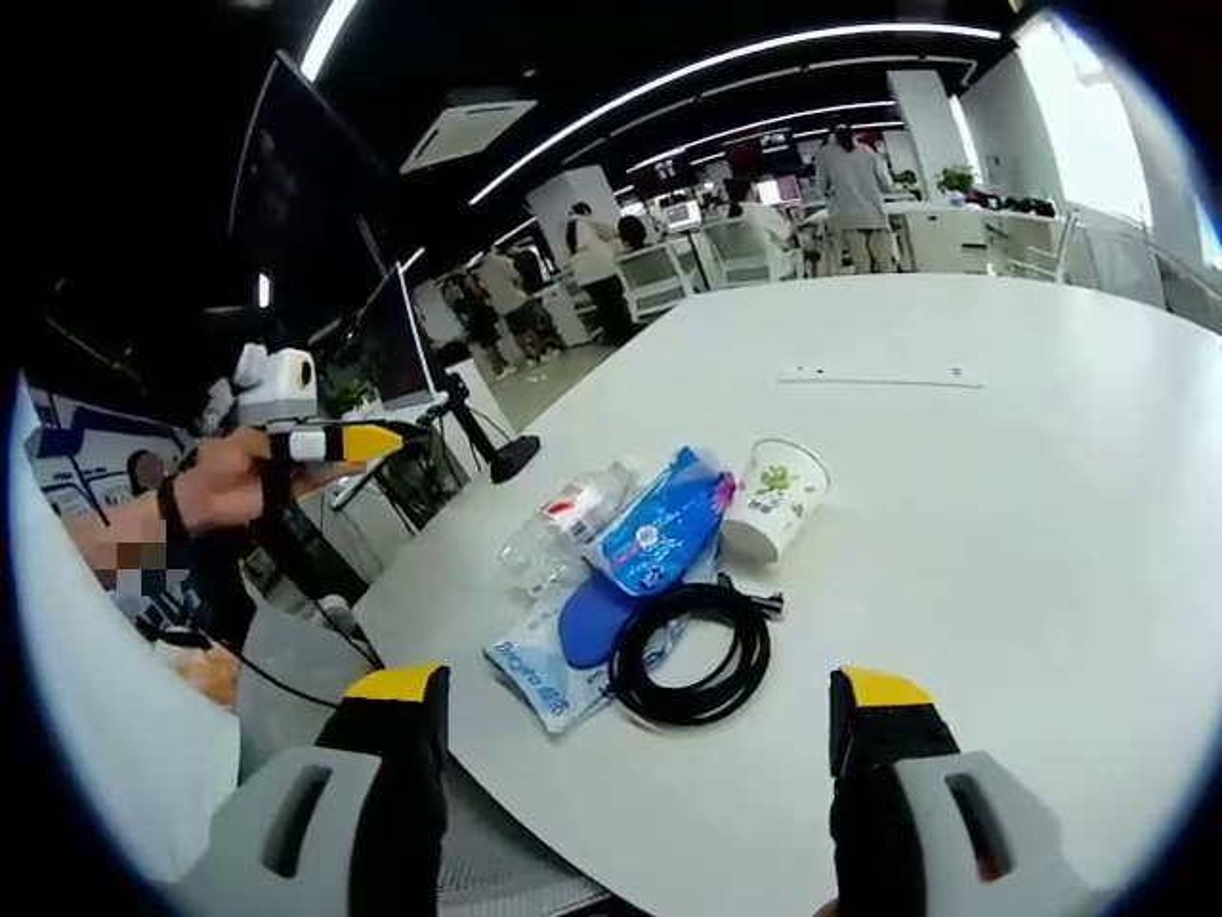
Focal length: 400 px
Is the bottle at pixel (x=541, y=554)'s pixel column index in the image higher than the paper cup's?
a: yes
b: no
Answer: b
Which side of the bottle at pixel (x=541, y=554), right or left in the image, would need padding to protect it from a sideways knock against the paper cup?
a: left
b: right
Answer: b
